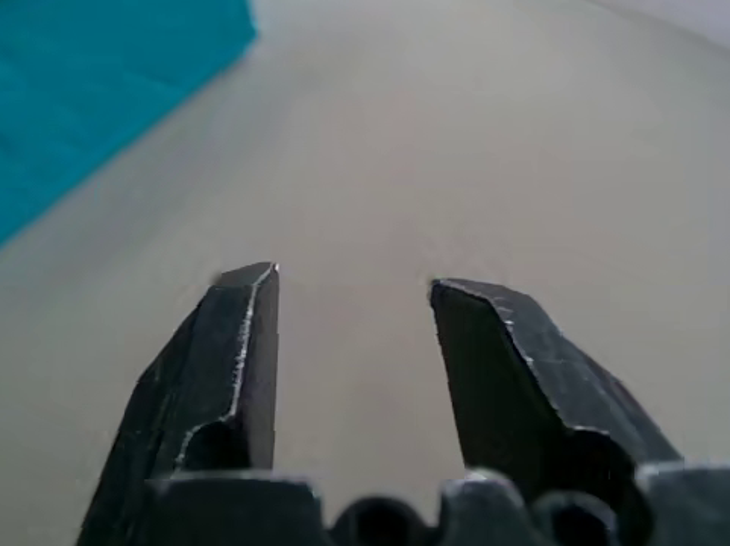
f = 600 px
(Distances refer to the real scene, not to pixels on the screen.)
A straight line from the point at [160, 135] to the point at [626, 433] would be 18 centimeters long.
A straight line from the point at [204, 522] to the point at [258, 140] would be 16 centimeters long.
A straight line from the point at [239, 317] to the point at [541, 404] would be 4 centimeters long.
